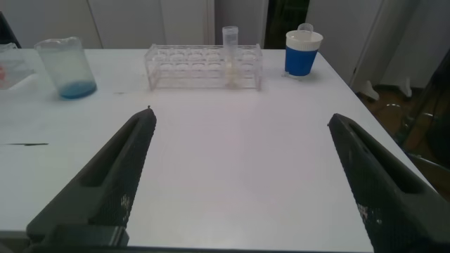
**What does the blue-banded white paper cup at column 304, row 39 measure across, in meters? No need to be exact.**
0.07 m

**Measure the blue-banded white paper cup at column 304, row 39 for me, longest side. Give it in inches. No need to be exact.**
5 in

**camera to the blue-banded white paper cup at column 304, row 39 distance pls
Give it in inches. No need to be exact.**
19 in

